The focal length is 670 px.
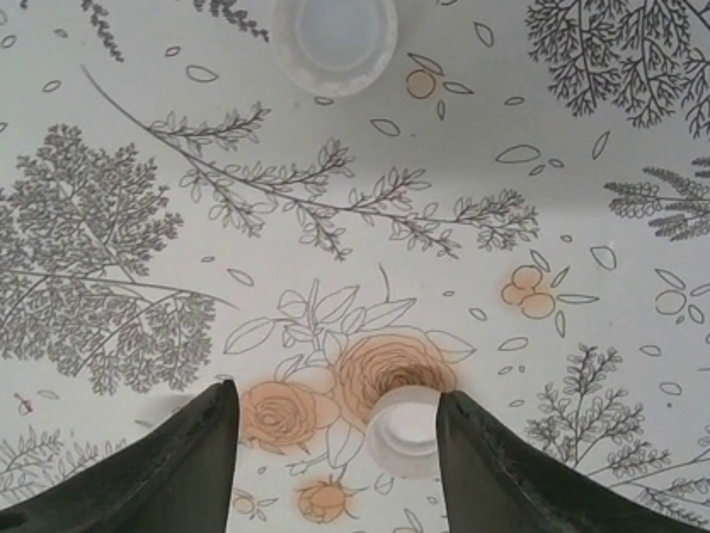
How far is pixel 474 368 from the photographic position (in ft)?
0.68

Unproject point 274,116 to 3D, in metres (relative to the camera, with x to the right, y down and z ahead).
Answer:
(-0.022, -0.041, 0.185)

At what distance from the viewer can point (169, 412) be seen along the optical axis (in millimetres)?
228

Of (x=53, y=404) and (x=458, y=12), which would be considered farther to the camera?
(x=53, y=404)

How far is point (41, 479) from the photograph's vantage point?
0.812 ft

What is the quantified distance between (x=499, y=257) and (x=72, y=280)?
133mm

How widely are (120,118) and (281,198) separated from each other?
0.166 feet

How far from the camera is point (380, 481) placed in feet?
0.75

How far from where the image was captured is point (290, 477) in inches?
9.17

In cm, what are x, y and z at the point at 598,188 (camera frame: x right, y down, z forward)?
(6.5, -2.1, 18.3)

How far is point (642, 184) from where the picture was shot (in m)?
0.18

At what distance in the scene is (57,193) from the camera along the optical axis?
20.1 cm

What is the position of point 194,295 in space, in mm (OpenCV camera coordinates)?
(-50, 9, 209)

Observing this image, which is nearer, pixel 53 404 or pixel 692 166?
pixel 692 166

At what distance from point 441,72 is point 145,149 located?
85 millimetres

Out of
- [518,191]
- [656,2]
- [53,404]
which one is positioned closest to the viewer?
[656,2]

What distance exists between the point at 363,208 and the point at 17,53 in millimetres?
105

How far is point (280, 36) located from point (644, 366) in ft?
0.46

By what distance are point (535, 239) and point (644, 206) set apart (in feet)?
0.10

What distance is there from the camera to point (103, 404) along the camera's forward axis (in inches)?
9.04

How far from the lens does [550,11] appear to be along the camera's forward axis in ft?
0.55

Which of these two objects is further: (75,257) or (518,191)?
(75,257)

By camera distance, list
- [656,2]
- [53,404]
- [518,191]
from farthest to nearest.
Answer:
[53,404]
[518,191]
[656,2]
